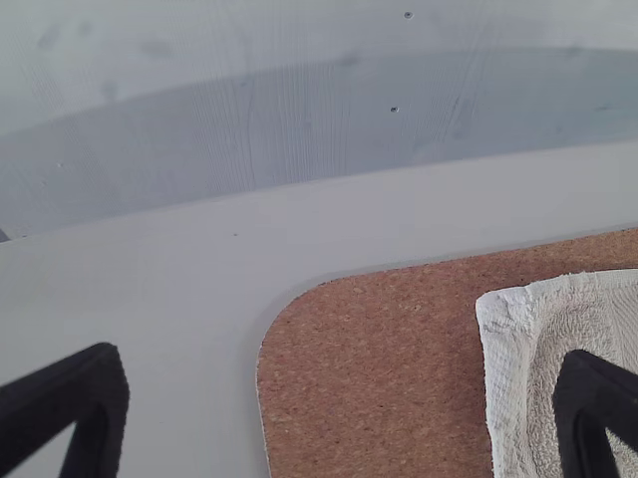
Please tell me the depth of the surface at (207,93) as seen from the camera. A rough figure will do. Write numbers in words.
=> five hundred thirty-nine millimetres
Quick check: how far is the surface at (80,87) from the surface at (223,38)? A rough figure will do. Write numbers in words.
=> one hundred sixty-three millimetres
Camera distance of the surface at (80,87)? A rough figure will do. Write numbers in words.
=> four hundred eighty-five millimetres
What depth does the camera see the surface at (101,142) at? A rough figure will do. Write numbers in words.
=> five hundred seventy millimetres
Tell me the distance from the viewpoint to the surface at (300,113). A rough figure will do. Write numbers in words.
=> five hundred ninety-three millimetres
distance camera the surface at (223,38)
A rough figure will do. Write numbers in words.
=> four hundred seventy-five millimetres
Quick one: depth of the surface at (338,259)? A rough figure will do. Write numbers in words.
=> two hundred nineteen millimetres
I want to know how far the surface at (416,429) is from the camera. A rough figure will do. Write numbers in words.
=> one hundred eighty-seven millimetres
